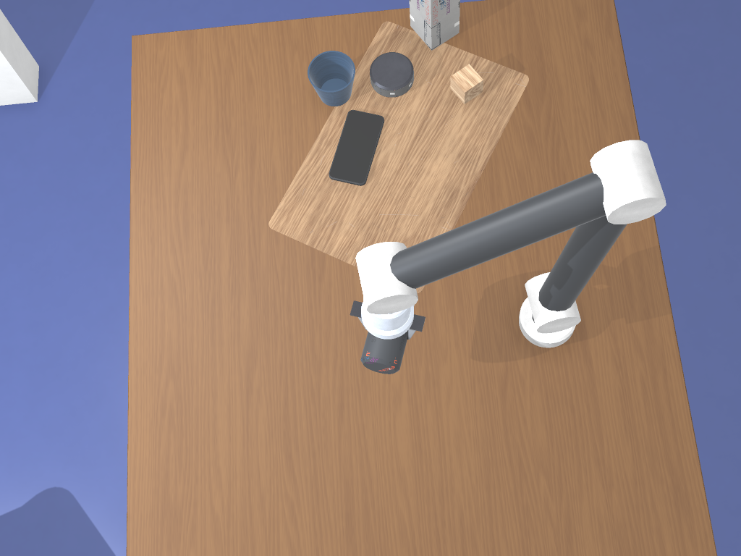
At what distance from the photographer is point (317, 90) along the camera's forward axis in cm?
193.0

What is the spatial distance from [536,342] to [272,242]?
1.697ft

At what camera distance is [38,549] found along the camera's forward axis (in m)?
2.446

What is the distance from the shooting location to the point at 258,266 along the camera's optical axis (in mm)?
1888

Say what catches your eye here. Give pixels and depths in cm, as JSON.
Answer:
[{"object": "cube", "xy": [466, 84], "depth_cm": 194.0}, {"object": "cup", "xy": [332, 77], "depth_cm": 200.6}]

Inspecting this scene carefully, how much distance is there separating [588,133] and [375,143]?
0.402m

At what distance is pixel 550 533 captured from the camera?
1.689 metres

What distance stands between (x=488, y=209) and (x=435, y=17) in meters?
0.376

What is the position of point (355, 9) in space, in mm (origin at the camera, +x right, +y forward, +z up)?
(-42, 2915, 764)

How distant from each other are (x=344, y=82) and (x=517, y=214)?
760 millimetres

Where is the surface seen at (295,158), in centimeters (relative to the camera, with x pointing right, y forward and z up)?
(-14.3, 195.9, 22.7)

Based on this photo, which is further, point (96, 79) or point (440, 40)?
point (96, 79)

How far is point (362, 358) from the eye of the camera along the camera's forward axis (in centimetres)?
167.3

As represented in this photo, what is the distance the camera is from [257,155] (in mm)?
1967

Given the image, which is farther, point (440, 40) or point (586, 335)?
point (440, 40)

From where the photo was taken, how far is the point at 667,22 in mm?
2833

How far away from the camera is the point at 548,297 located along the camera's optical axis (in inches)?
64.81

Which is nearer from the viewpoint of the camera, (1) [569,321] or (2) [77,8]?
(1) [569,321]
